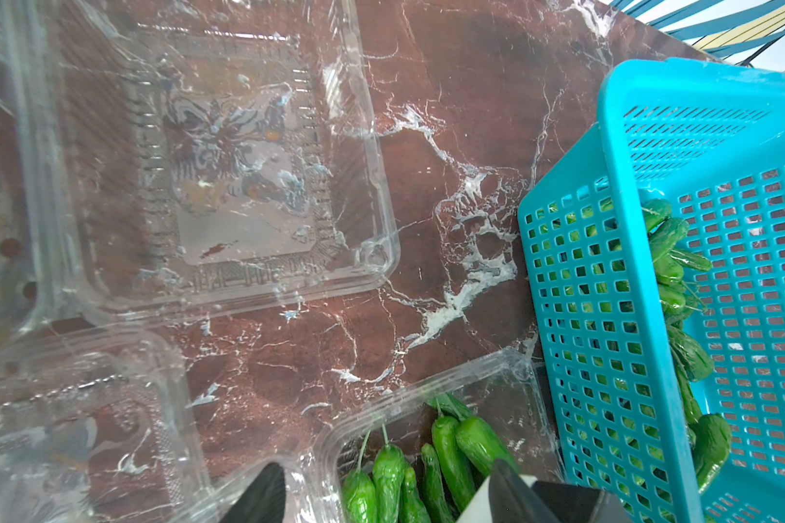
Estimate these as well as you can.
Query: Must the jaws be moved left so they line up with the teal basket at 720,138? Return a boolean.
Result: false
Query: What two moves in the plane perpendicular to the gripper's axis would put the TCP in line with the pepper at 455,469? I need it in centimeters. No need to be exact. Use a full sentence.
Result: The sideways and vertical offset from the gripper's axis to the pepper at 455,469 is 4 centimeters right and 10 centimeters down.
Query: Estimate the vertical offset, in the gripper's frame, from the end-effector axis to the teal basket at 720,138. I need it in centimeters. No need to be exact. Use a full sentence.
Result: The TCP, moving up or down in the gripper's frame to center on the teal basket at 720,138, needs to go 7 centimeters up.
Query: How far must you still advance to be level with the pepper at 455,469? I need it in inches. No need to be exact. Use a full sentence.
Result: Moving straight along its axis, the tool tip reaches the level of the pepper at 455,469 after 3 inches.
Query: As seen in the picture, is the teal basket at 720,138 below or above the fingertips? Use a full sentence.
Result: In the picture, the teal basket at 720,138 is above the fingertips.
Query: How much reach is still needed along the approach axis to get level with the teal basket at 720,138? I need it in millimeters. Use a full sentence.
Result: Only counting the approach direction, the teal basket at 720,138 is forward of the fingertip plane by 225 millimeters.
